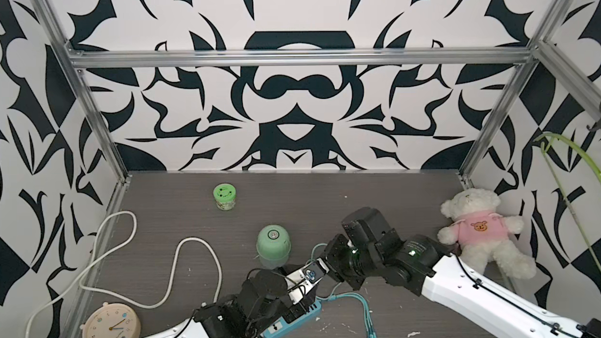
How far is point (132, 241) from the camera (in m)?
1.03
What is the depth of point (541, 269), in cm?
93.1
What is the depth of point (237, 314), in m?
0.60
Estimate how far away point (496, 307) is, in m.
0.47
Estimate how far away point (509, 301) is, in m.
0.47
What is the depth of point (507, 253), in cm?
92.6
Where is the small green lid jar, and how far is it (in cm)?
(224, 193), 109.8 cm
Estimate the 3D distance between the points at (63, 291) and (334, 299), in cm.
68.9
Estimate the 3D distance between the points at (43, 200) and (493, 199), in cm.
119.4
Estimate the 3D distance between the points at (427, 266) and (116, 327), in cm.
71.6
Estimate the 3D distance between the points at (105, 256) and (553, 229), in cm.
116.4
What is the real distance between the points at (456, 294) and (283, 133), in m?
0.78
